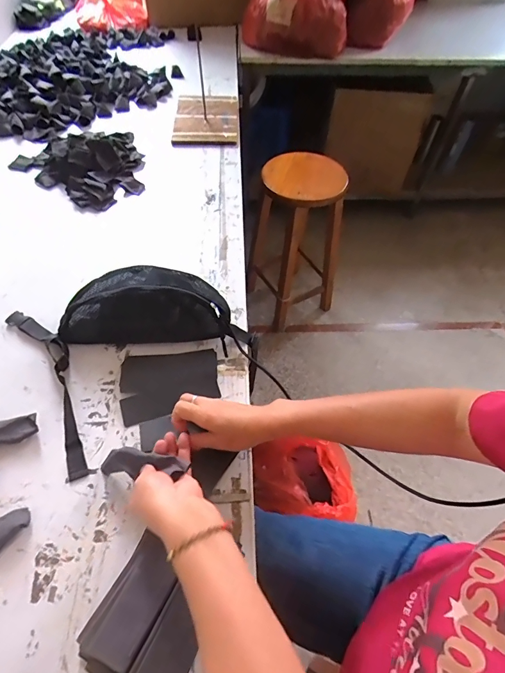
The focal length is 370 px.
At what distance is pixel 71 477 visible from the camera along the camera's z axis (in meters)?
0.507

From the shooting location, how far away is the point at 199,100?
1110 mm

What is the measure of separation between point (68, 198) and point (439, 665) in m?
0.973

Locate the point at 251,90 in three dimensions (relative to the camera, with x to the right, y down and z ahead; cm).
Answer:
(-0.4, -106.4, 161.4)

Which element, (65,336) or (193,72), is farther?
(193,72)

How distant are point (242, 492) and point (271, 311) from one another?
3.874ft

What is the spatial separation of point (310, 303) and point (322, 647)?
131.2 cm

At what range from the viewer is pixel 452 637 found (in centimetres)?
26.4

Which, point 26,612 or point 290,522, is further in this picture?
point 290,522

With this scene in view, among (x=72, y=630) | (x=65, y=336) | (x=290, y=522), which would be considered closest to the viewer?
(x=72, y=630)

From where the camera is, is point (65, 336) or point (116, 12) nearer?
point (65, 336)

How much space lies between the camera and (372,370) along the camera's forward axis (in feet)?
5.194

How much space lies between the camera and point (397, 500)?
1.197 m

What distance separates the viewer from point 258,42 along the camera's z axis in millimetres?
1422

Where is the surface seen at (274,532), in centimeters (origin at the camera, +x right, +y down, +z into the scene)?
(3.2, 28.4, 53.8)

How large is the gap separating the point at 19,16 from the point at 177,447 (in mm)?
1888

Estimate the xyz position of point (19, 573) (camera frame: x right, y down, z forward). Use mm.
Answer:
(-278, 283, 445)

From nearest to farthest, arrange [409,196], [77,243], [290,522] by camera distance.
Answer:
[290,522] < [77,243] < [409,196]

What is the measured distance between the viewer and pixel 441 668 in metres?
0.251

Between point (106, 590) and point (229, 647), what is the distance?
0.705 feet

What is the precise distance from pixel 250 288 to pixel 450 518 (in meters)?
1.151

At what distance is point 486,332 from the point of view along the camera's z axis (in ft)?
5.427

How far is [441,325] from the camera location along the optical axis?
1657mm
